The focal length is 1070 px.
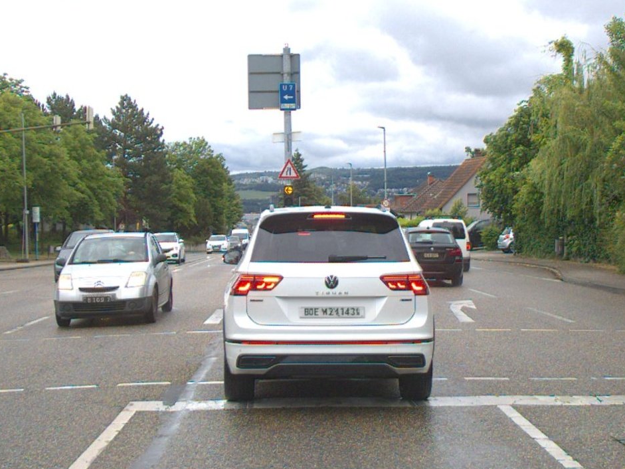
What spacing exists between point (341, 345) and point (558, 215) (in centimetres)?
3860

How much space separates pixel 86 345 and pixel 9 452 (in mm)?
7246

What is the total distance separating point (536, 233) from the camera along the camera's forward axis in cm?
4924

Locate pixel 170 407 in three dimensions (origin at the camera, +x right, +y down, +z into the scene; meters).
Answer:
(-1.21, 1.40, 9.16)

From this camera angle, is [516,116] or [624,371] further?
[516,116]

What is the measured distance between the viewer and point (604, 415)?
8.69m

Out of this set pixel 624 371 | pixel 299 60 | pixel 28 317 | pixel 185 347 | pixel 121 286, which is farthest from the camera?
pixel 299 60

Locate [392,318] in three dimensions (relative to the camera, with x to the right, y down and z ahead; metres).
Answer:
(0.65, 0.65, 8.65)

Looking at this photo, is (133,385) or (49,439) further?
(133,385)

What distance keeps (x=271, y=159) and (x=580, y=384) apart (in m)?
31.0

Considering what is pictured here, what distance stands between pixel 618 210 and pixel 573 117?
13.7 ft

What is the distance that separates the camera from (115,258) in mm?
19755

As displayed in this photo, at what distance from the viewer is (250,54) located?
134 feet

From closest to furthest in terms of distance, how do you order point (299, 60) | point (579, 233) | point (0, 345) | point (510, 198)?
point (0, 345) < point (299, 60) < point (579, 233) < point (510, 198)

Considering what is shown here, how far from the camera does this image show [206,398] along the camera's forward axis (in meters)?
9.54

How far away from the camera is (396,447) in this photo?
7.59m

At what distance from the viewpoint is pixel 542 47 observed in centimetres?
4587

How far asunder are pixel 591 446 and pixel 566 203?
1299 inches

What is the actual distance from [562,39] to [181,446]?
4076 cm

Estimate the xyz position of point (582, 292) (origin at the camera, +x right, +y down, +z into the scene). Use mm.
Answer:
(6333, 1294, 25145)

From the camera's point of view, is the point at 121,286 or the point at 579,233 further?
the point at 579,233

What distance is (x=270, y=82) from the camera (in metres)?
40.8

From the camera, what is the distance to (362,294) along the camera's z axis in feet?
28.2
